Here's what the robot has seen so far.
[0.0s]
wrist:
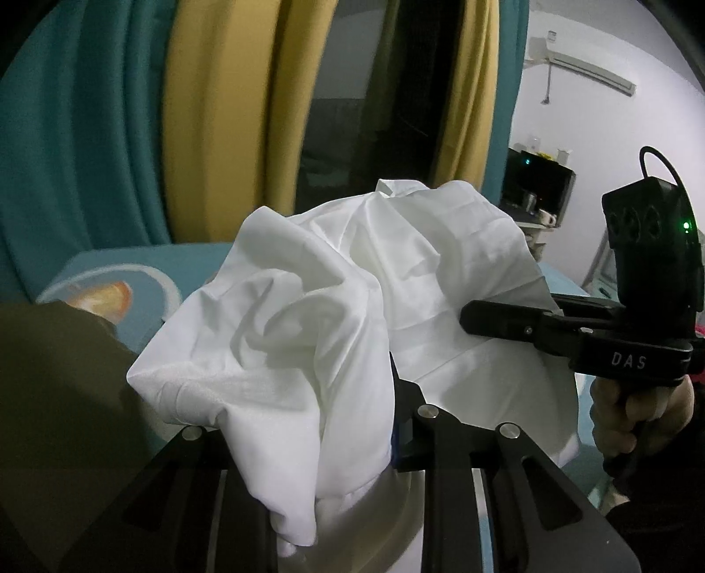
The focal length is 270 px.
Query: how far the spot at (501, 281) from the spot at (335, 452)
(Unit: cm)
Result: 13.5
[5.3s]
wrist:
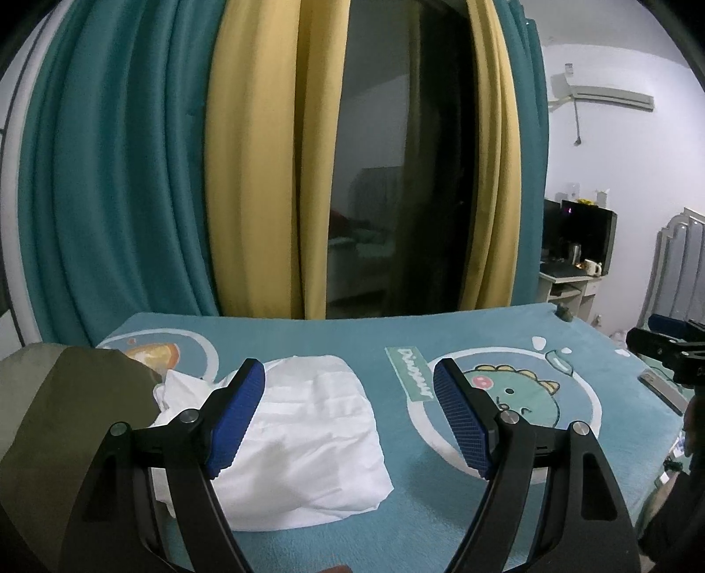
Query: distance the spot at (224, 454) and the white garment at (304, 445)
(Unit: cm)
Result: 18.5
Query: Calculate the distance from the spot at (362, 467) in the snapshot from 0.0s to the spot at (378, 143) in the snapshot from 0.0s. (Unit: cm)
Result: 126.3
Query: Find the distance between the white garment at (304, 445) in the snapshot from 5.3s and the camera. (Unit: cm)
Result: 22.3
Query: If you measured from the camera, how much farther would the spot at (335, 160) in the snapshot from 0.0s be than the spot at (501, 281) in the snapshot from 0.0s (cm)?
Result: 98.5
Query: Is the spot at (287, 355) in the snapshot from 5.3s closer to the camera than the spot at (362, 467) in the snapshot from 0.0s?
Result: No.
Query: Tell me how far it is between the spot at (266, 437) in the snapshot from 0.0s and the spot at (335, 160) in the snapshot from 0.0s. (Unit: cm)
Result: 123.7
